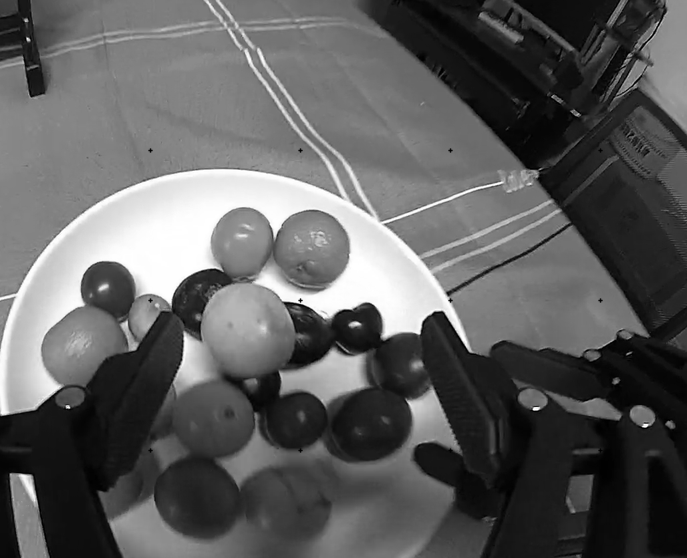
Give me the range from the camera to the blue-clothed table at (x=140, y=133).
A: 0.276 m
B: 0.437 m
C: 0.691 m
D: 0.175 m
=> A
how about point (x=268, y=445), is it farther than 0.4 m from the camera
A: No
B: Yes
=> A
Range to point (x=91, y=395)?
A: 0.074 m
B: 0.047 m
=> A
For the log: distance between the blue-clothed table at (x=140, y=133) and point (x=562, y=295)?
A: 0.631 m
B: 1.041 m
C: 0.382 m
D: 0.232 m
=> C
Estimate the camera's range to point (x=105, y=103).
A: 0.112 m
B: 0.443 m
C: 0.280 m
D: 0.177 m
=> C
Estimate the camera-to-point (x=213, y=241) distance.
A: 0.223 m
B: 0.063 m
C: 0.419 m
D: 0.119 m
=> A
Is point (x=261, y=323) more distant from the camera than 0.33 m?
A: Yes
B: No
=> B
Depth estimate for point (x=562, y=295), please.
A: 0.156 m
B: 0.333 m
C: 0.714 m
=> B
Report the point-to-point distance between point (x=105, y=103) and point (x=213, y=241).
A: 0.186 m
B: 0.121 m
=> A
